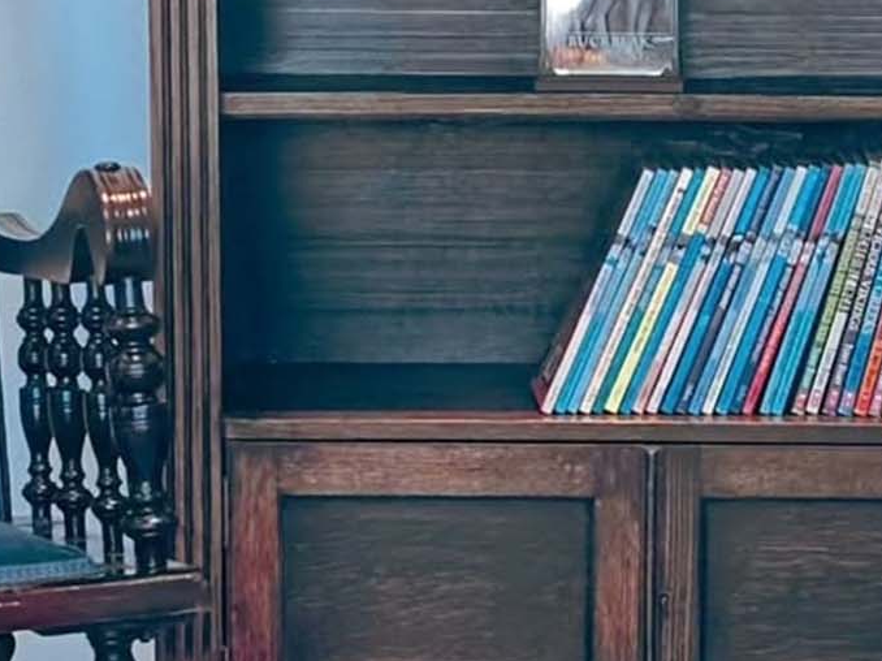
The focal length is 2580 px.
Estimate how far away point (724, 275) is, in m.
2.293
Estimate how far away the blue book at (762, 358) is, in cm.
228.7
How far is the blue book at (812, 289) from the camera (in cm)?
229.3
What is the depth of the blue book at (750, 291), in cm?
228.9
